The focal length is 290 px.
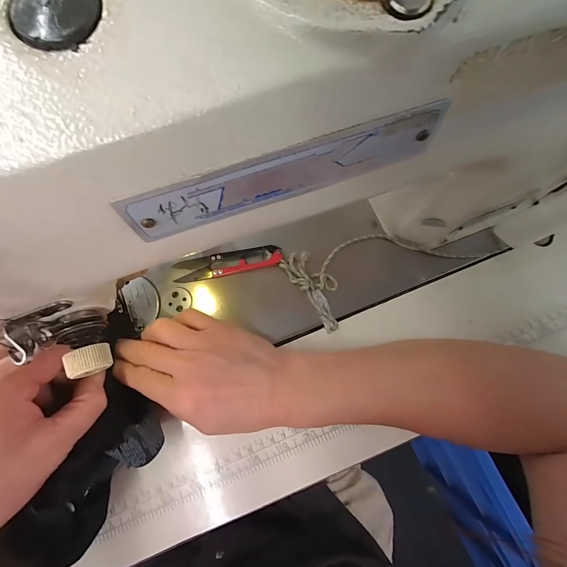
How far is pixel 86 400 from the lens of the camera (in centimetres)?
20.1

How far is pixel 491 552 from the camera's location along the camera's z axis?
662 millimetres

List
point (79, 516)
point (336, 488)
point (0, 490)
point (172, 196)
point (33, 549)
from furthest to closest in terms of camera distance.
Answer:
point (336, 488) > point (79, 516) > point (33, 549) > point (0, 490) > point (172, 196)

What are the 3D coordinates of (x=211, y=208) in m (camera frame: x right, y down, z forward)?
(-0.024, -0.025, 0.097)

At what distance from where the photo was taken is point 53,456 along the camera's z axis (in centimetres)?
17.9

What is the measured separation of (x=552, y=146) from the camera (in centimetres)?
20.4

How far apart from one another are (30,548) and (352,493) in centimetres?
35.1

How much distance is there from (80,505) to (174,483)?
0.07 metres

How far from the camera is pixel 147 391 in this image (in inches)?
8.77

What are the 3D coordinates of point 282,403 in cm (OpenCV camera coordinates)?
(-0.1, 8.9, 21.7)

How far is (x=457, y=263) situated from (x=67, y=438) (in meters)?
0.35

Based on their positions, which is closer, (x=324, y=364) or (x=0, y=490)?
(x=0, y=490)

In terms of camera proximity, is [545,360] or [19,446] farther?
[545,360]

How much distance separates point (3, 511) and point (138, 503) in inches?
4.32

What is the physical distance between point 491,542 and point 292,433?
727 mm

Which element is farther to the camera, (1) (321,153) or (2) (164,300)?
(2) (164,300)

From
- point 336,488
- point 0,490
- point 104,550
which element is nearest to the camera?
point 0,490

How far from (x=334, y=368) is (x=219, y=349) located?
0.298 feet

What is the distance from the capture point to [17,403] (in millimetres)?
166

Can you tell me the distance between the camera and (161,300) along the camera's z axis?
28.1cm

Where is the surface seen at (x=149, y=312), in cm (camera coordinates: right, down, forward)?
(-12.7, 2.7, 27.9)

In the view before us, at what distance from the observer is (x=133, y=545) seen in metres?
0.24

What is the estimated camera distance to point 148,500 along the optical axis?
245mm
